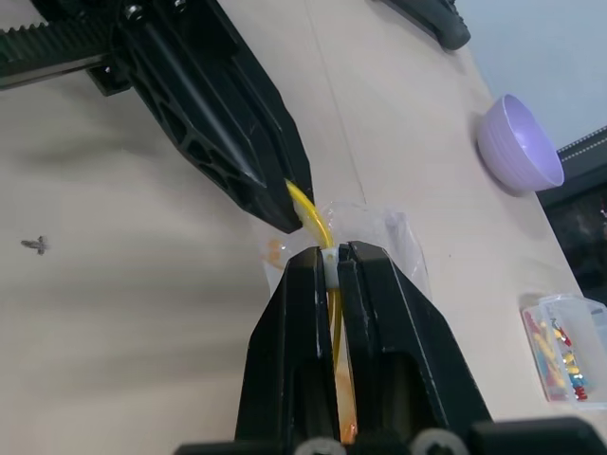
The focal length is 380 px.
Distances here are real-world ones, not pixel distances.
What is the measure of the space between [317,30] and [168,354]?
299mm

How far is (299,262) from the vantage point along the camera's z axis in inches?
3.37

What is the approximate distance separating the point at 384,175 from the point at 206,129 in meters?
0.22

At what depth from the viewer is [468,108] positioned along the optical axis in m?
0.50

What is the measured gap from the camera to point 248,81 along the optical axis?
0.357 feet

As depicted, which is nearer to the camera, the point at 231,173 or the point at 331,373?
the point at 331,373

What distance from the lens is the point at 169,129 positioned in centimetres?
11.7

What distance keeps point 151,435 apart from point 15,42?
0.446 feet

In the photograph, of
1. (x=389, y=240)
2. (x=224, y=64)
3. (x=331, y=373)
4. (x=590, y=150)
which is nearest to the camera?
(x=331, y=373)

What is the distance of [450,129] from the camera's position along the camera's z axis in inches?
17.09

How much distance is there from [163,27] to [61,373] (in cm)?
12.0

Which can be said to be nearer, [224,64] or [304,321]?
[304,321]

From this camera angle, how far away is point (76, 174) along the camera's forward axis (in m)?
0.16

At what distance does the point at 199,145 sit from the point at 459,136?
404mm

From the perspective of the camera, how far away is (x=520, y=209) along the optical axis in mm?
474

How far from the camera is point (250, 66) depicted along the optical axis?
0.361 feet

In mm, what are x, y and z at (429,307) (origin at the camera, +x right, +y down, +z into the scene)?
(24, 15, 69)

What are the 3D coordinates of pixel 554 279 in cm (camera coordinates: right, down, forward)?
(31.1, 6.3, 45.2)

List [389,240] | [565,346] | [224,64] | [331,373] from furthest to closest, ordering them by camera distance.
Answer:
[565,346]
[389,240]
[224,64]
[331,373]

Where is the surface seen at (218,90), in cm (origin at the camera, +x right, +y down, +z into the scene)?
(-2.3, -3.9, 10.6)

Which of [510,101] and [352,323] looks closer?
[352,323]

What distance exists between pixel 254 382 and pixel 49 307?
0.11 meters

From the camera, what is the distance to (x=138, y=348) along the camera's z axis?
0.15 m
